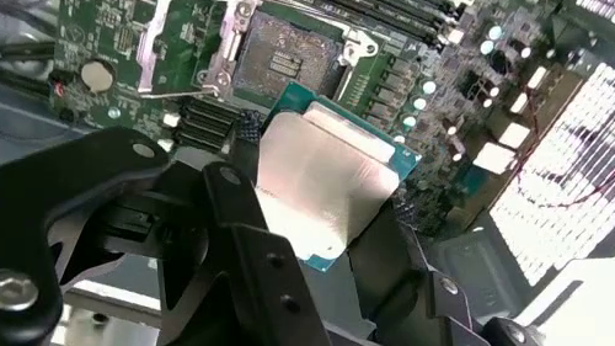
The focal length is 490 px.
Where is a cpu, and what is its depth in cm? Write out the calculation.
Pixel: (336, 163)
Edge pixels: (259, 142), (374, 217)
Size in pixels = sqrt((374 - 259)**2 + (217 - 142)**2) = 137 px
Physical size ~ 4.3 cm
Depth = focal length * physical size / size in pixels = 490 * 4.3 / 137 = 15.4 cm
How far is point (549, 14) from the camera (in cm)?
29.5
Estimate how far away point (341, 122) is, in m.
0.138
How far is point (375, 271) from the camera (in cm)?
14.1
